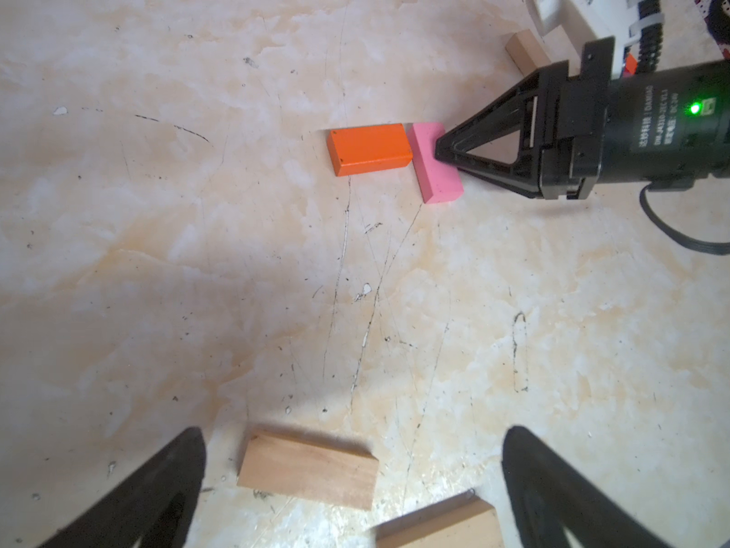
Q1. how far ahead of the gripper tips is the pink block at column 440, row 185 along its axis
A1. about 17.7 cm

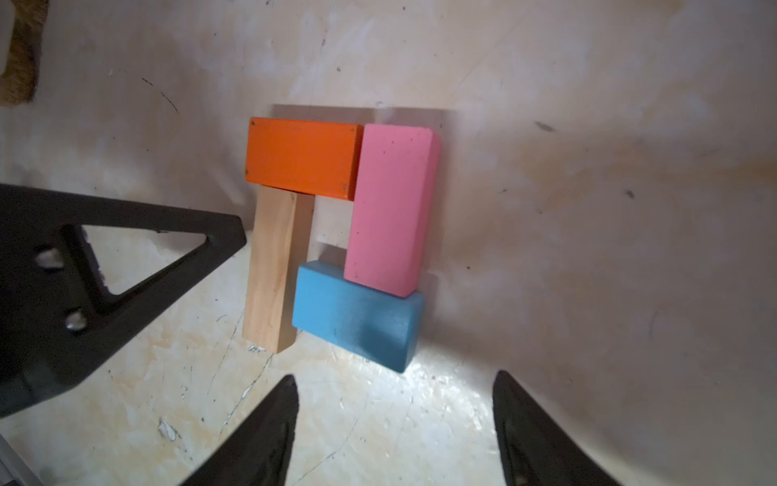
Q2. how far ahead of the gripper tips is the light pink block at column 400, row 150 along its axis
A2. about 4.3 cm

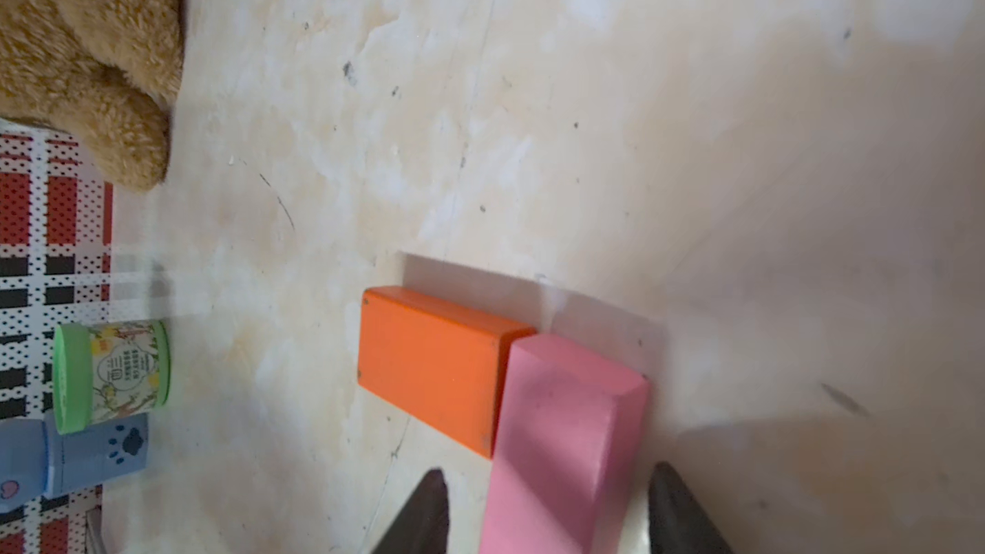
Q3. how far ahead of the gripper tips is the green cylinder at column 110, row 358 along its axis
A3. about 17.5 cm

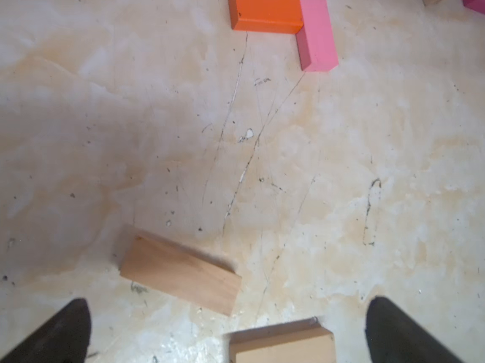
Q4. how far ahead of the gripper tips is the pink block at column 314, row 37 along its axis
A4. about 19.8 cm

